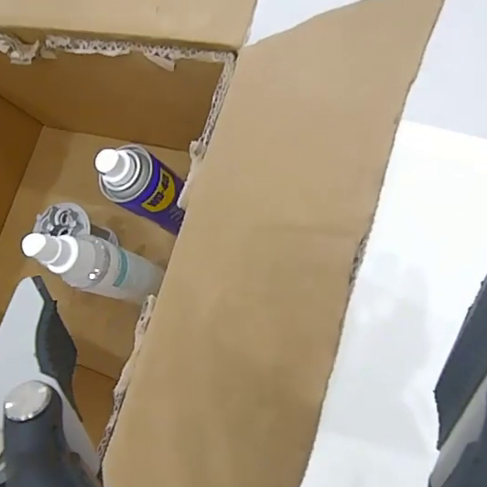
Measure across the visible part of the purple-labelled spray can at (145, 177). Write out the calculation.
Actual size ≈ 4.2 cm
Edges: (128, 210), (156, 157)
Size in the image = √((156 − 128)² + (210 − 157)²) = 60 px
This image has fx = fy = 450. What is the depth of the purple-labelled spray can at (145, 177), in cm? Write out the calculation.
Depth = focal length × actual size ÷ size in the image = 450 × 4.2 ÷ 60 = 31.5 cm
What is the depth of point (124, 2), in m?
0.251
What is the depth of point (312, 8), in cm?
112.7
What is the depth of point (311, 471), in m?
0.330
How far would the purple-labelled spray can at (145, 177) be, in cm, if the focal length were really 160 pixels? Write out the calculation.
Depth = focal length × actual size ÷ size in the image = 160 × 4.2 ÷ 60 = 11.2 cm
